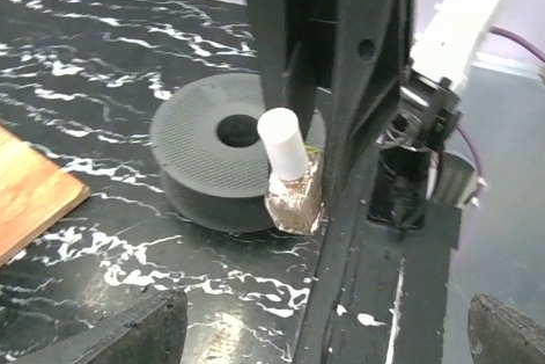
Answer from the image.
Would you say the white cap @ (278, 128) is to the left of my fingertips?
Yes
In reach or out of reach: with a 10 inches straight-line reach from the fingertips, is the grey perforated spool within reach?
No
To reach where the grey perforated spool sits, must the white cap @ (278, 128) move closer to the camera or farther from the camera?
Farther
